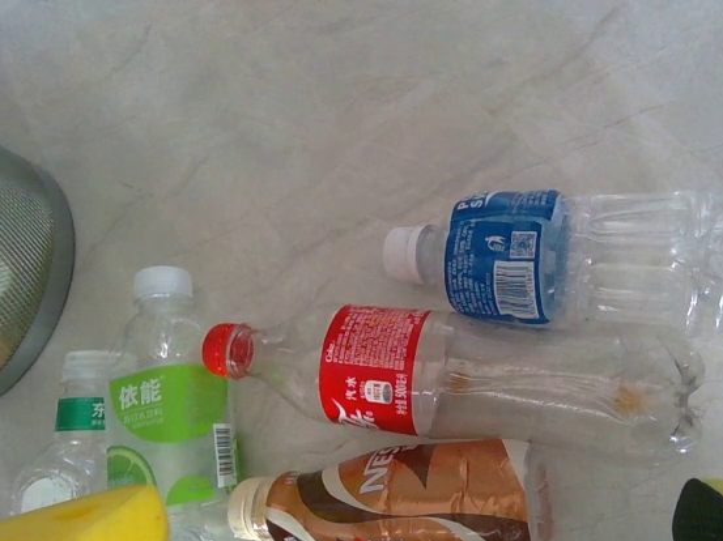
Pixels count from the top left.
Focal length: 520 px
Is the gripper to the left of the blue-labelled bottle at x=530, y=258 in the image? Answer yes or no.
Yes.
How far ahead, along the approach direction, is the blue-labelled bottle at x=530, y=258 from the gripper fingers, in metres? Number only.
0.14
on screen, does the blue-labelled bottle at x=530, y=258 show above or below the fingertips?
Above.
